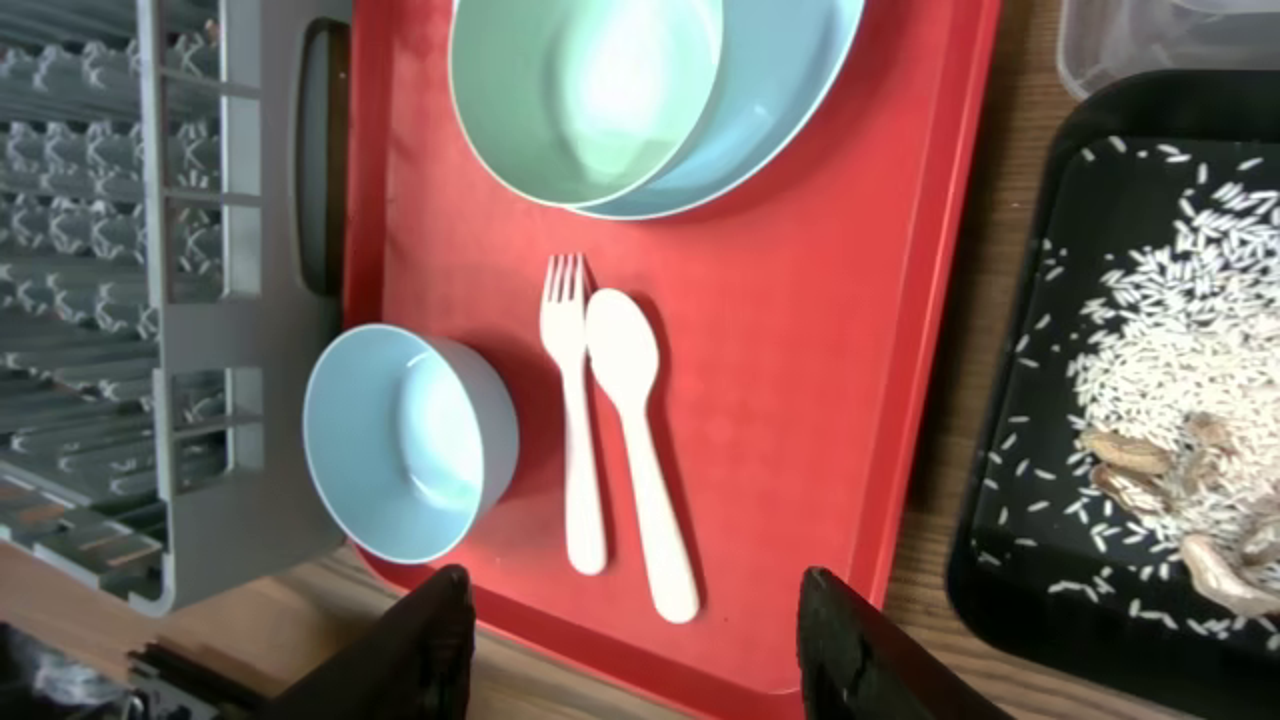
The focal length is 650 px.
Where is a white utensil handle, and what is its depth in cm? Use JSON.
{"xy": [673, 587], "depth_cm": 30.2}
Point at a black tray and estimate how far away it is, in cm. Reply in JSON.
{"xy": [1207, 111], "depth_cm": 19.6}
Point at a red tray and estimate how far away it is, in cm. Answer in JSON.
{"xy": [785, 281], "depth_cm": 27.1}
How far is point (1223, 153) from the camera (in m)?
0.207
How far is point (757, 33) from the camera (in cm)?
26.0
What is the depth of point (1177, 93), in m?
0.189
